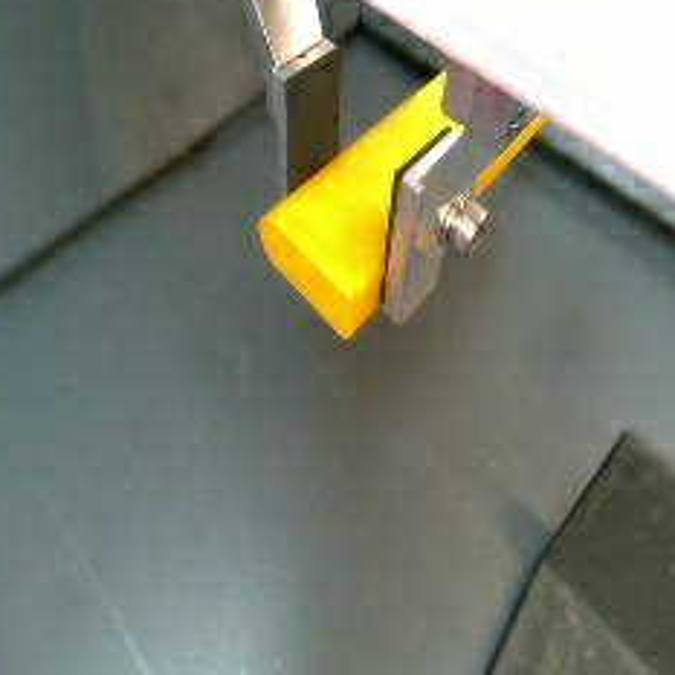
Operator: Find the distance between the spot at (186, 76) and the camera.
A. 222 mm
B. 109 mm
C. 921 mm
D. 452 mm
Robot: A. 222 mm
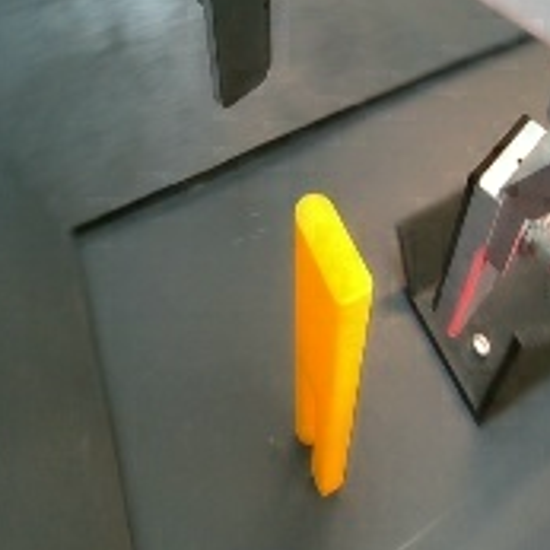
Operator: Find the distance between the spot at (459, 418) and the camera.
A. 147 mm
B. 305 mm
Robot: B. 305 mm
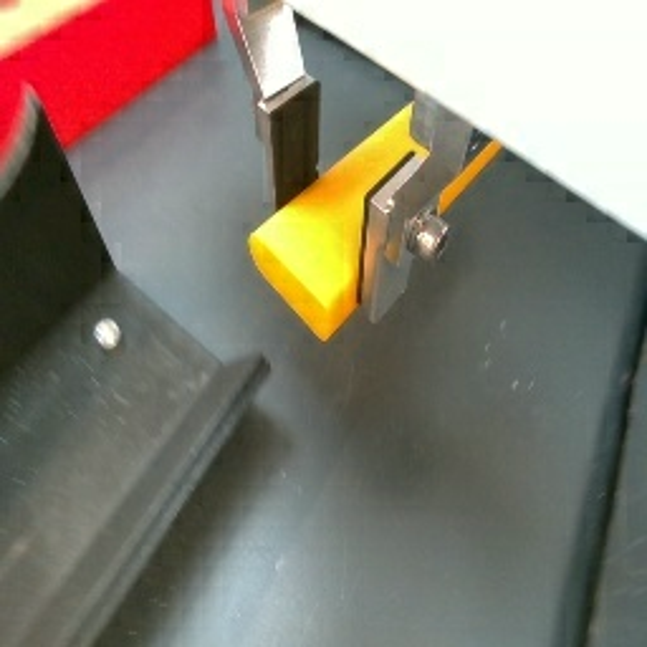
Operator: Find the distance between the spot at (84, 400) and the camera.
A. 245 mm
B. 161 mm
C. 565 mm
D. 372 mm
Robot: B. 161 mm
